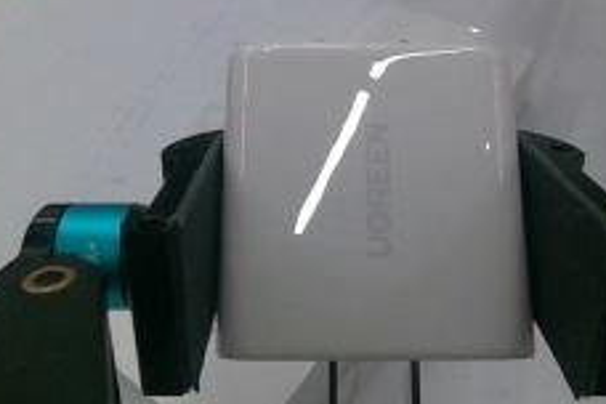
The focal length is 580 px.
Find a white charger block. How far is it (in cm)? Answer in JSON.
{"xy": [373, 275], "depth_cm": 8.8}
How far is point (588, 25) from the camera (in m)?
0.312
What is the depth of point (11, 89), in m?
0.359
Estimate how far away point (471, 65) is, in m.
0.096
